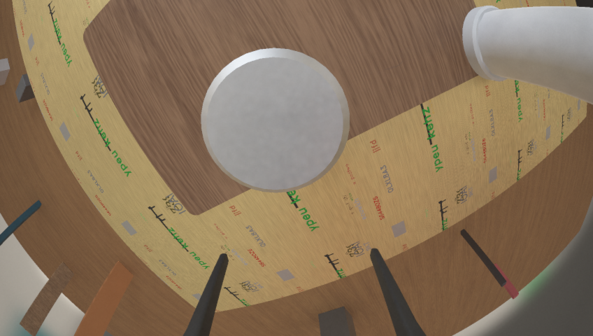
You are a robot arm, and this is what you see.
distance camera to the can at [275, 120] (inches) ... 3.6
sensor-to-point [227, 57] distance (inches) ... 7.4
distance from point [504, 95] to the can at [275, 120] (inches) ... 12.2
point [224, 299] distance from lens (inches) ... 13.1
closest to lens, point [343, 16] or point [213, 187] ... point [343, 16]
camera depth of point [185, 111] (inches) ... 8.1
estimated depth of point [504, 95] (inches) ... 8.0
